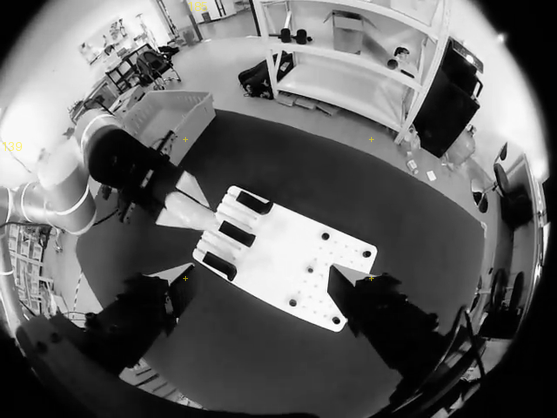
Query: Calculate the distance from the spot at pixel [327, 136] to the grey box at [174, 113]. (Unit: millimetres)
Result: 1059
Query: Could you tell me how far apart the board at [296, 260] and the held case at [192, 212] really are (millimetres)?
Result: 193
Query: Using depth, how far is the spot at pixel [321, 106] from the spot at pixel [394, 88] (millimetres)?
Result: 755
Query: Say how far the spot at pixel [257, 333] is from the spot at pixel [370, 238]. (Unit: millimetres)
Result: 257
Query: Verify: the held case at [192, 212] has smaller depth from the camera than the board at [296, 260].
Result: yes
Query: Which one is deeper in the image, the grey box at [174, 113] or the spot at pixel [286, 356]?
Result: grey box at [174, 113]
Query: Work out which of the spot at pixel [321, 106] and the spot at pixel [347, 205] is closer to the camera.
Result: spot at pixel [347, 205]
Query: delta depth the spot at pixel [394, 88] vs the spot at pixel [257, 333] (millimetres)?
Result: 850
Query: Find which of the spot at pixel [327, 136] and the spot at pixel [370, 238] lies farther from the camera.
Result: spot at pixel [327, 136]
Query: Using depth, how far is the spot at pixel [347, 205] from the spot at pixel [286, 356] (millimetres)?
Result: 293
